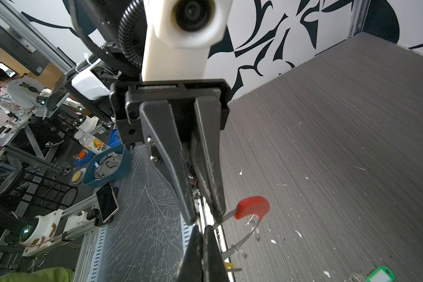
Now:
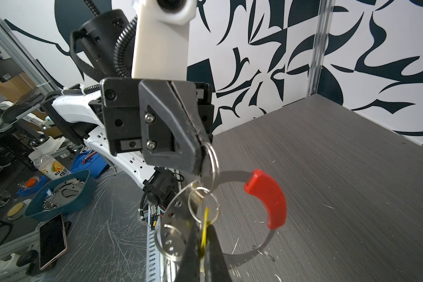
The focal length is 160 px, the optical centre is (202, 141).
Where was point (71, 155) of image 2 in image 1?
[107, 130]
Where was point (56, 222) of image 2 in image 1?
[107, 188]
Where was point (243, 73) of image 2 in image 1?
[266, 22]
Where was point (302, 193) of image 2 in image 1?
[330, 155]
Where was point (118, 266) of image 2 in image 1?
[159, 221]
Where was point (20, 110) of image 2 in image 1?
[57, 98]
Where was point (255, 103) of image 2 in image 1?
[280, 57]
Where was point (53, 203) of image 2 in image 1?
[101, 173]
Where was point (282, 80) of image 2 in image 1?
[315, 22]
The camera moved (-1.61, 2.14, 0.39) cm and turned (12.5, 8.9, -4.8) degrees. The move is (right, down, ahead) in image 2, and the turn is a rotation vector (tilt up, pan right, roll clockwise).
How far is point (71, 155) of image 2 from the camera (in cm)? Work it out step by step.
In image 1: (107, 130)
Lens distortion: small
Without the rotation = (107, 130) rotated by (-12.5, -8.9, 4.8) degrees = (69, 156)
Disparity in x = 69 − 71 = -2 px, too small to triangulate
Depth by eye ≈ 100.1 cm
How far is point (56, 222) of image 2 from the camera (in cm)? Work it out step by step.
In image 1: (107, 188)
Lens distortion: small, but non-square pixels can throw off triangulation
Depth by eye ≈ 57.7 cm
